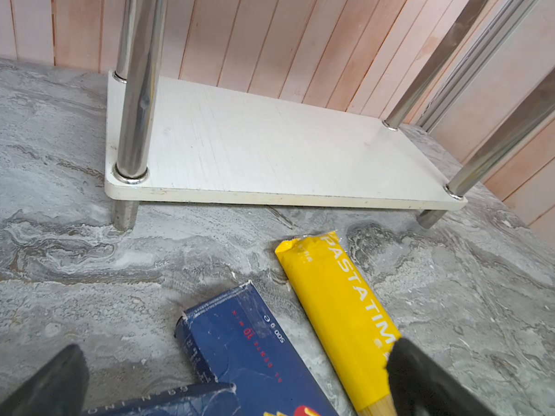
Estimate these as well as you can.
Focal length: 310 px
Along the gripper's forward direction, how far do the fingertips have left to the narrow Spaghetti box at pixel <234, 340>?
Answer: Roughly 9.4 centimetres
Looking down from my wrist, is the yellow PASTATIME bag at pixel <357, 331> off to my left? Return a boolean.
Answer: False
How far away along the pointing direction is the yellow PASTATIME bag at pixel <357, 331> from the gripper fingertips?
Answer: Roughly 13.3 centimetres
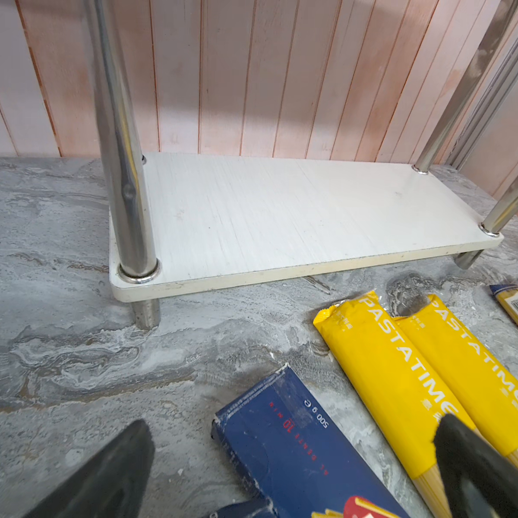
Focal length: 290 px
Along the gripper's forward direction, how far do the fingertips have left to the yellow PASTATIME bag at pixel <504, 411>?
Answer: Roughly 12.5 centimetres
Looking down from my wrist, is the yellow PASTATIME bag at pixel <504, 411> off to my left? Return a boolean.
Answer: False
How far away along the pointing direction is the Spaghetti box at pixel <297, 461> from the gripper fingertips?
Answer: Roughly 5.5 centimetres
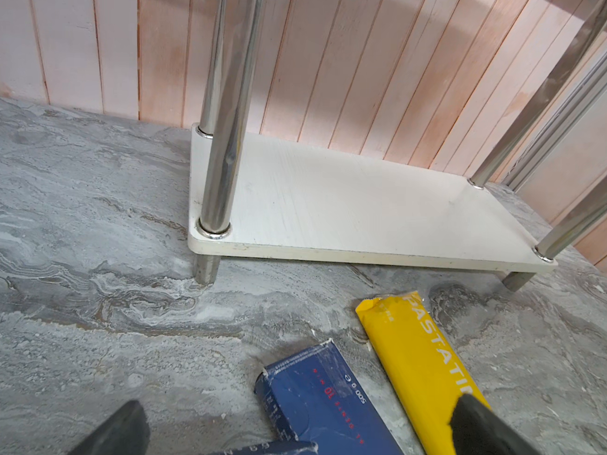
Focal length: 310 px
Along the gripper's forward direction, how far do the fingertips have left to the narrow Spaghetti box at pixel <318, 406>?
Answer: Roughly 8.8 centimetres
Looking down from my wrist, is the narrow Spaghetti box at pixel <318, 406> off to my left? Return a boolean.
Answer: False
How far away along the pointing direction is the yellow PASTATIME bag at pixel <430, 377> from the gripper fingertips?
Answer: Roughly 14.0 centimetres
